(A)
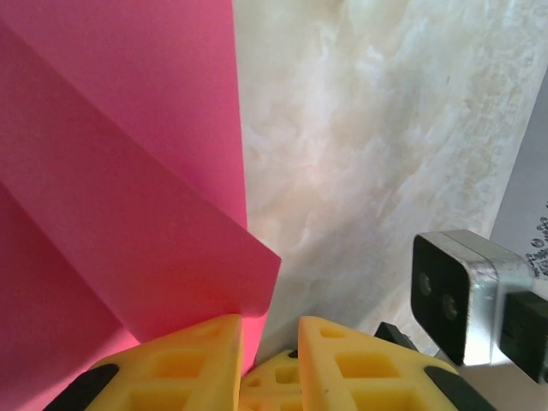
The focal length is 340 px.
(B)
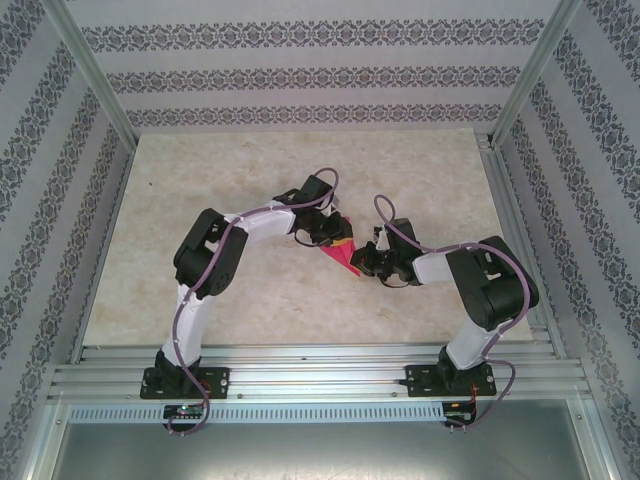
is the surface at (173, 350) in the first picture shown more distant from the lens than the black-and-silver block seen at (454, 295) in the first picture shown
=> no
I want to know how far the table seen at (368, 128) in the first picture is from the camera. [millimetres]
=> 151
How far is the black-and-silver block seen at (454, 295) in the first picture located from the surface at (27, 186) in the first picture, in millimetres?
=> 121
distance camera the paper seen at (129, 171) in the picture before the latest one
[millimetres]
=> 71
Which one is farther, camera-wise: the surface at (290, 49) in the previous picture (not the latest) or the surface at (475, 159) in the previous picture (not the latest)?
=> surface at (475, 159) in the previous picture (not the latest)
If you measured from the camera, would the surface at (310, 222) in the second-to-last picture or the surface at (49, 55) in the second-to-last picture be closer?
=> surface at (49, 55) in the second-to-last picture
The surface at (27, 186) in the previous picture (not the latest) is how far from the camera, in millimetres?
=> 65
